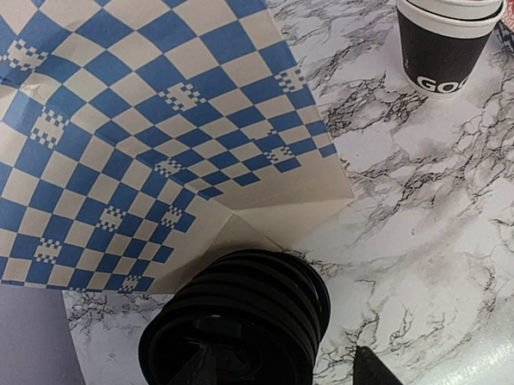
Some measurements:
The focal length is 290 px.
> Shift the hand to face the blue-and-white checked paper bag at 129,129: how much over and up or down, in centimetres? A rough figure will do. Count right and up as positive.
-6, 8
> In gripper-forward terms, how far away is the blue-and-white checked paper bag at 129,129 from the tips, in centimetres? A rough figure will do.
4
